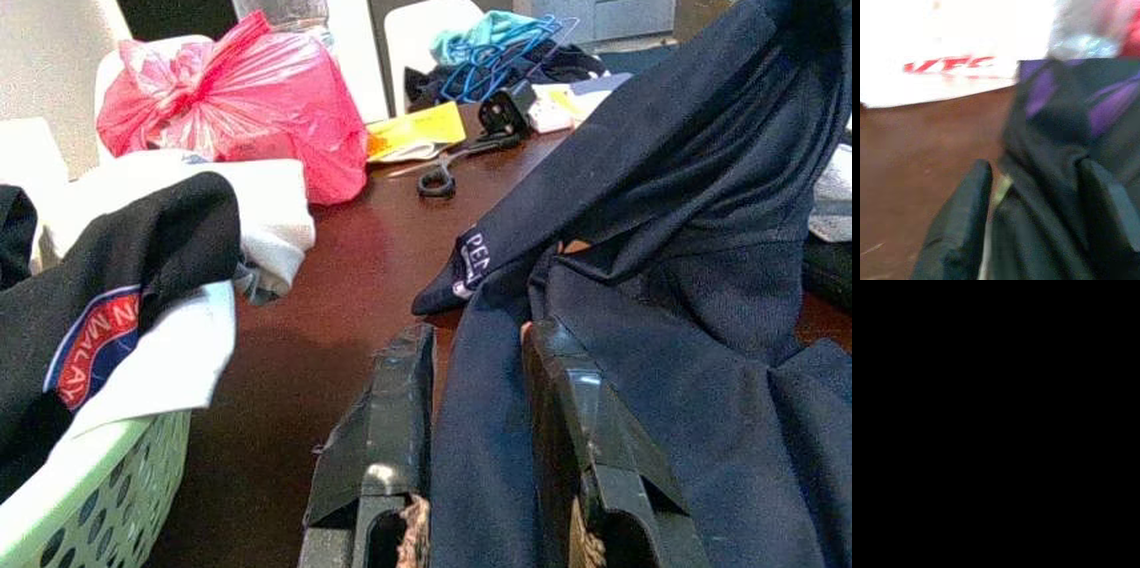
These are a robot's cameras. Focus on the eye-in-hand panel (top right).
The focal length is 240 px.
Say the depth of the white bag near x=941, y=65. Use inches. 10.8 inches
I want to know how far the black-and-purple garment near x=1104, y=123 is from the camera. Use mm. 112 millimetres
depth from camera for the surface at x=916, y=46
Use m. 0.254 metres
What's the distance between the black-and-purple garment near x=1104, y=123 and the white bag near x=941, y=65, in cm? 21.4 centimetres
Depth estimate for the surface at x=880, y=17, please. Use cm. 24.3 centimetres
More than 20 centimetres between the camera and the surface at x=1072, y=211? Nope
